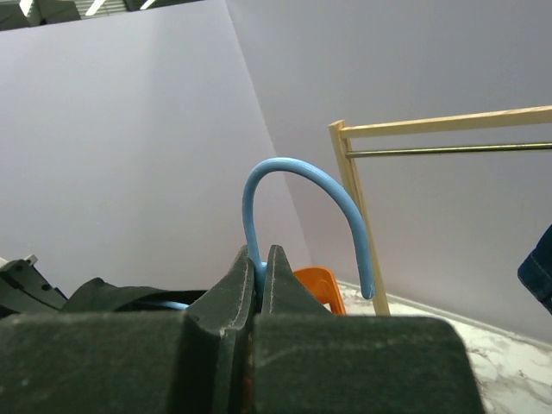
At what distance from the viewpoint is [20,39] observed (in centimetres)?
65.9

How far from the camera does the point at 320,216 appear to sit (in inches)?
42.91

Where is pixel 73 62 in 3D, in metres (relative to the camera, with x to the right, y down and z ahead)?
(-0.438, -0.313, 0.716)

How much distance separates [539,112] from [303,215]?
2.866 ft

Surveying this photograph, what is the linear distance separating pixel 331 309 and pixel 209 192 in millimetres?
472

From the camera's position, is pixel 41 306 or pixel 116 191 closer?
pixel 41 306

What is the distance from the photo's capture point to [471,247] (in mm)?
768

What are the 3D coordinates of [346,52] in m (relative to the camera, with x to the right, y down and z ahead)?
(0.149, -0.344, 0.740)

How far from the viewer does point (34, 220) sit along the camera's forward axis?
2.268 ft

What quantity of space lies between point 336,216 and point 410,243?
23.6cm

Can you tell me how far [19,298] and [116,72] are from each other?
603 millimetres

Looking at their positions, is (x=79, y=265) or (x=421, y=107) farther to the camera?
(x=79, y=265)

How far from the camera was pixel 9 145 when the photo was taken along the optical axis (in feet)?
2.157

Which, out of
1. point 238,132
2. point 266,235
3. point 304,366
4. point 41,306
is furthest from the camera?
point 266,235

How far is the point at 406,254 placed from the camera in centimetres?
91.4

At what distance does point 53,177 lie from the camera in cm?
70.7

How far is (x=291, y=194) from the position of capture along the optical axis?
3.716 feet
